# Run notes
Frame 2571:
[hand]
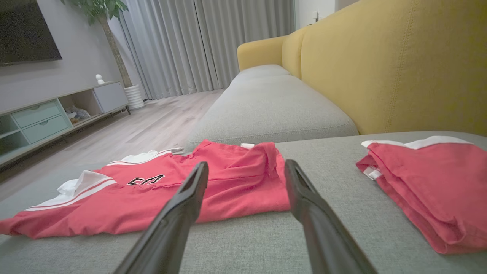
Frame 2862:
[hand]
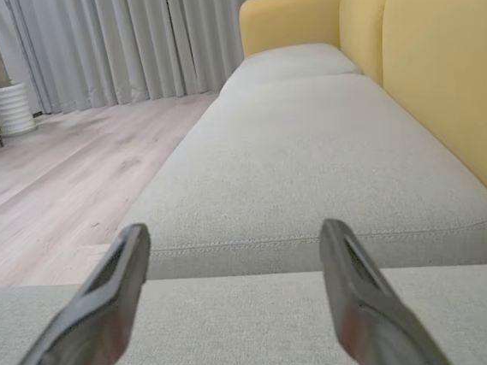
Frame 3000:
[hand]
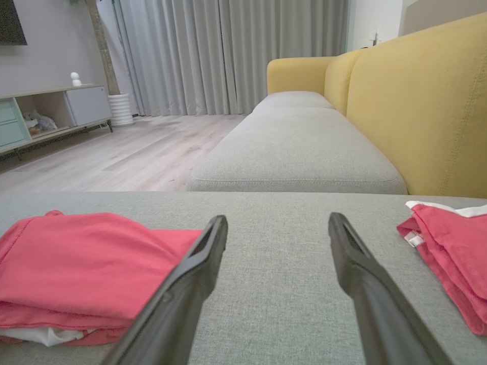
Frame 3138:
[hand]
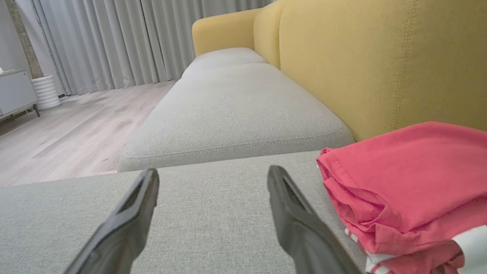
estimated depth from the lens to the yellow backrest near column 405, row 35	50.6 centimetres
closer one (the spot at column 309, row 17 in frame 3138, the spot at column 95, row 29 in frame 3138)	the spot at column 309, row 17 in frame 3138
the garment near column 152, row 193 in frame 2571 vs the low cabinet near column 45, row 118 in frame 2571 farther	the low cabinet
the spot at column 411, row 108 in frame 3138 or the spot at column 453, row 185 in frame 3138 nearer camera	the spot at column 453, row 185 in frame 3138
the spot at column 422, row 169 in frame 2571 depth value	20.0 centimetres
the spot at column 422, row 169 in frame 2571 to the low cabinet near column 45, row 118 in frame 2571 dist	258.0 centimetres
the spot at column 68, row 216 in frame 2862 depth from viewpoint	158.5 centimetres
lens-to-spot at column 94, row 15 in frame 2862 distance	356.7 centimetres
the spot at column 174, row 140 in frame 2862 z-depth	236.5 centimetres
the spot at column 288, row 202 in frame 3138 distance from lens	9.1 centimetres
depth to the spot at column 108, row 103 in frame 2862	383.8 centimetres
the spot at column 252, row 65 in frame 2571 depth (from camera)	264.8 centimetres
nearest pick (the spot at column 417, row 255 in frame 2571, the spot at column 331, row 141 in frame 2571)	the spot at column 417, row 255 in frame 2571
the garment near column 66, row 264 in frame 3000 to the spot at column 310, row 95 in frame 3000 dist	227.5 centimetres
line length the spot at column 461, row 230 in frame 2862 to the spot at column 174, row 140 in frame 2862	198.1 centimetres
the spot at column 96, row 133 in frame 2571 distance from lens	219.1 centimetres
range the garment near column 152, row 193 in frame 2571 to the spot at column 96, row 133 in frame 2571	252.2 centimetres
